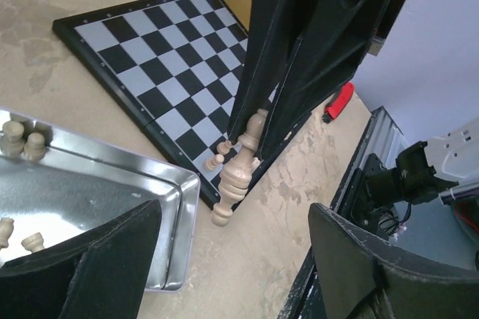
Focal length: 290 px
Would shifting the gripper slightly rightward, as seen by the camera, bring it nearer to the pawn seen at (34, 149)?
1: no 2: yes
1
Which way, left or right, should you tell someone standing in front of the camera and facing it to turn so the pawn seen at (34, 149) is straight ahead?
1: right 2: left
1
